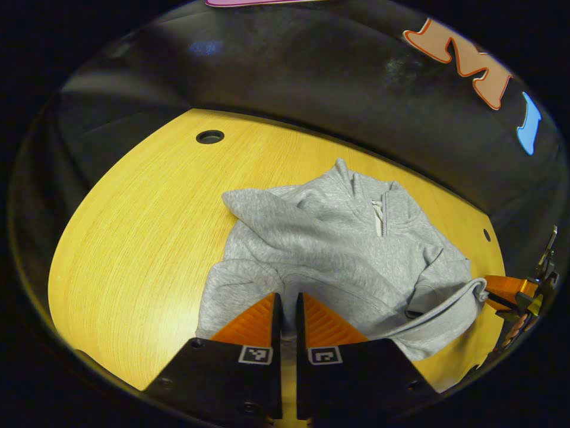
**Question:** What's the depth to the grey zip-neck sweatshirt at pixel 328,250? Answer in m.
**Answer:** 0.182 m.

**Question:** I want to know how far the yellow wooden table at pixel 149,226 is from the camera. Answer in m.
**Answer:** Looks like 0.182 m.

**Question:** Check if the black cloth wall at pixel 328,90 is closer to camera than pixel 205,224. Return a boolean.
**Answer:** False

